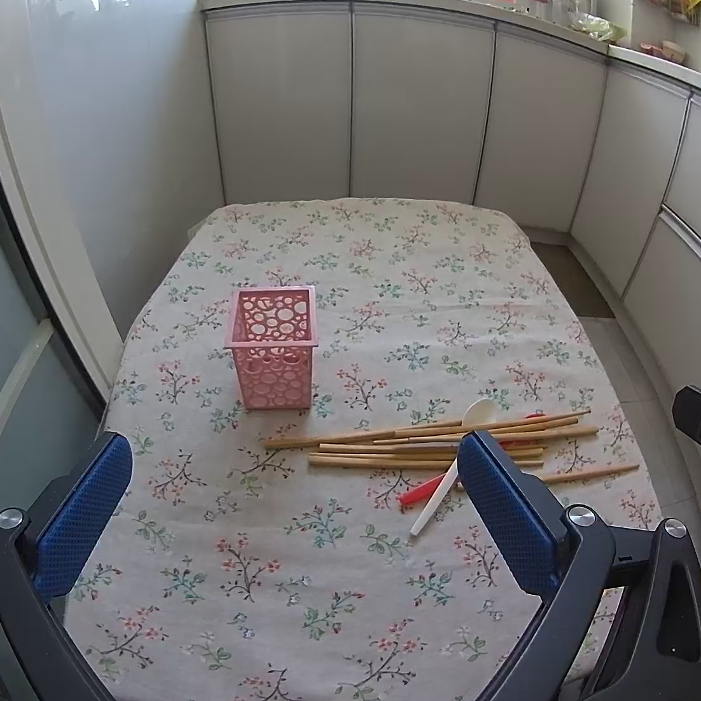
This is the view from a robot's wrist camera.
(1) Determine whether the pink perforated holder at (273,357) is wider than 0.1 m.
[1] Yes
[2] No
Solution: 2
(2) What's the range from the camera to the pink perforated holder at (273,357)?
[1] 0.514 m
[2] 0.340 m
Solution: 2
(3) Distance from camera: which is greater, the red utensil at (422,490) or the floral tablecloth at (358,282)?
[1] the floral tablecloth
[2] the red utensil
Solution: 1
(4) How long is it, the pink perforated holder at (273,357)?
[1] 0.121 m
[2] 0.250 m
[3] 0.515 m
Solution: 1
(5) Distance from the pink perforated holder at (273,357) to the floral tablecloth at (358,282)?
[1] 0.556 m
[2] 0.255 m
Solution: 2
